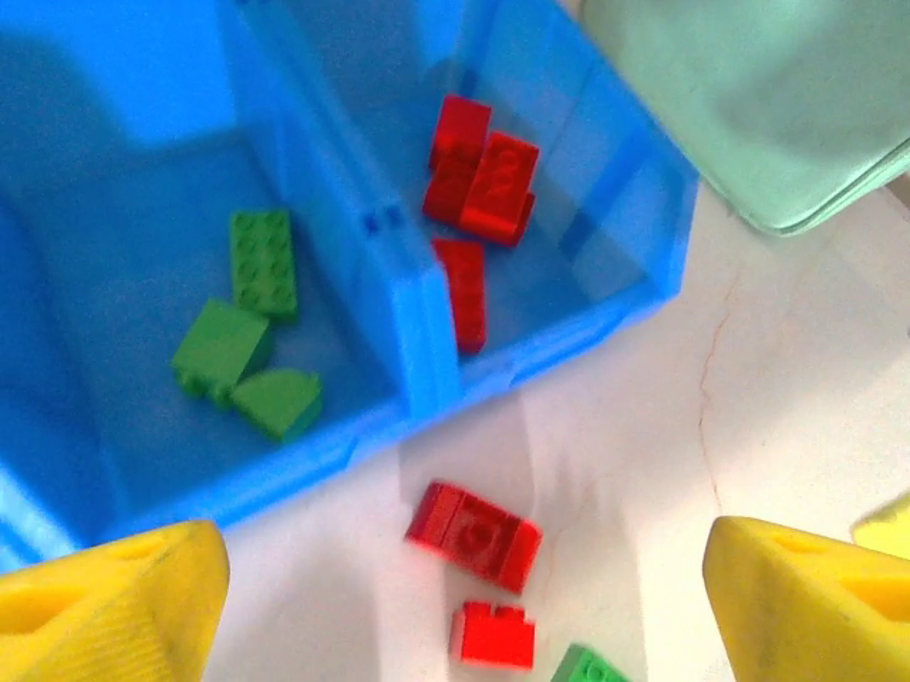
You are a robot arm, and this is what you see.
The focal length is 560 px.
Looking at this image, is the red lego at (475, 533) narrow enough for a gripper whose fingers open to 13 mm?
Nope.
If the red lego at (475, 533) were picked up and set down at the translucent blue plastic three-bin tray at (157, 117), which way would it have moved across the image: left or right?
Left.
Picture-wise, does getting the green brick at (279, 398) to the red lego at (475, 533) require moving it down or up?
Down.
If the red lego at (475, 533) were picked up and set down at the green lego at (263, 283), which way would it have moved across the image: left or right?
Left.
